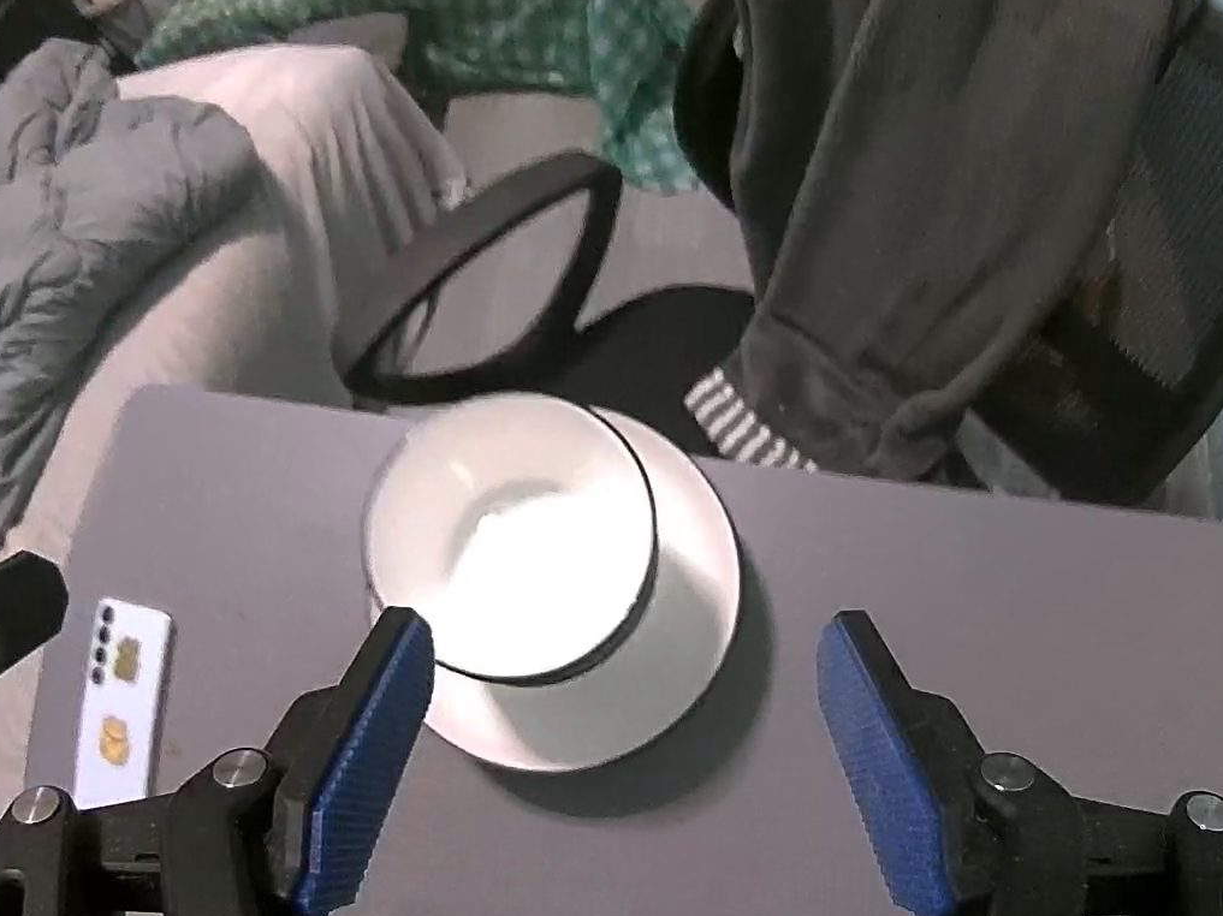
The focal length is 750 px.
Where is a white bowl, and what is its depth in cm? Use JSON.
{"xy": [514, 515], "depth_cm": 26.0}
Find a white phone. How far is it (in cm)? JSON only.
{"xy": [126, 667], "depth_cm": 36.0}
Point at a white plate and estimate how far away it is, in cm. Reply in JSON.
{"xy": [581, 721], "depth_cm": 28.6}
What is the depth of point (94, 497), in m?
0.41
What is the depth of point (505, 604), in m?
0.25
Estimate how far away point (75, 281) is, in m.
0.68
